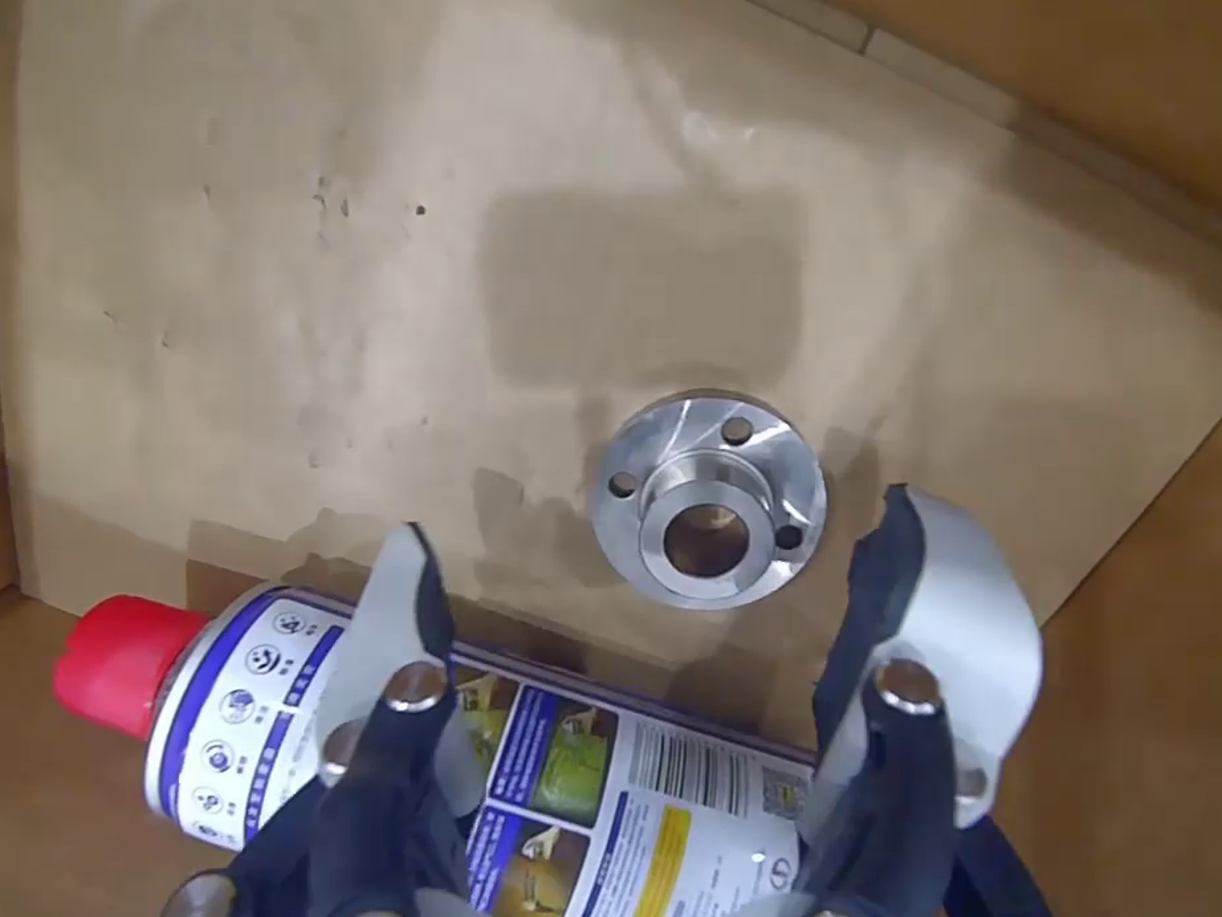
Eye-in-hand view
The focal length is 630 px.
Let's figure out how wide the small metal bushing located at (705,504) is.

6 centimeters

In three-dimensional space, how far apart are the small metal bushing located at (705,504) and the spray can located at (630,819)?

Looks like 7 centimeters.

